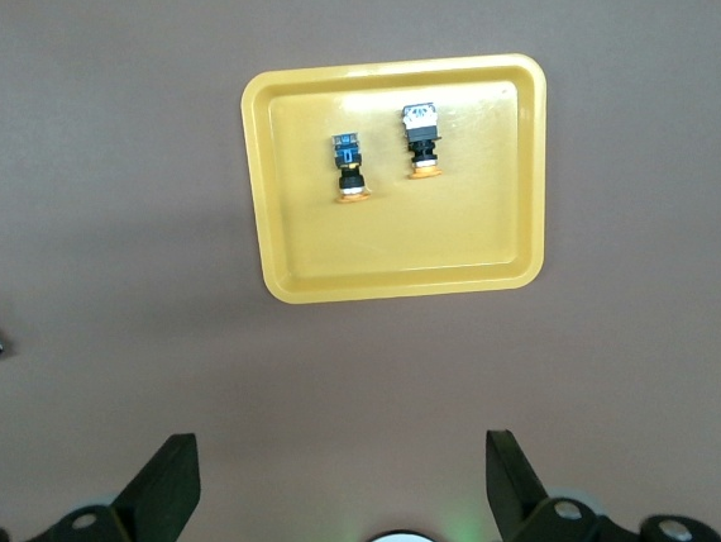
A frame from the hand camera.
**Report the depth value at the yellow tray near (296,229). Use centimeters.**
59 cm

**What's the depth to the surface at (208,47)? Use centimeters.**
54 cm

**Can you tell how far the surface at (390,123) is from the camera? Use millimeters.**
558 mm

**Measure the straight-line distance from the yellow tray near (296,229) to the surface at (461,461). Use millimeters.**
386 mm

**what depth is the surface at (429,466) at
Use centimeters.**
67 cm

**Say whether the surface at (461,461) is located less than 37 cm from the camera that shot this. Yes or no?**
no

